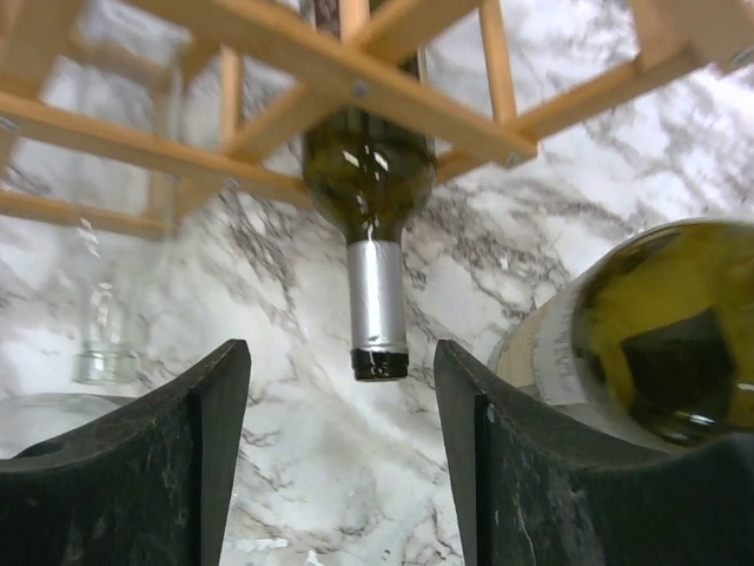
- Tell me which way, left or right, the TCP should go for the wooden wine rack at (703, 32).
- Hmm, right.
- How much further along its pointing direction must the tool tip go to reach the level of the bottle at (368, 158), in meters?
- 0.136 m from the fingertips.
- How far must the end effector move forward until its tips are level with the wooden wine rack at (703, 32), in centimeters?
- That'd be 10.8 cm.
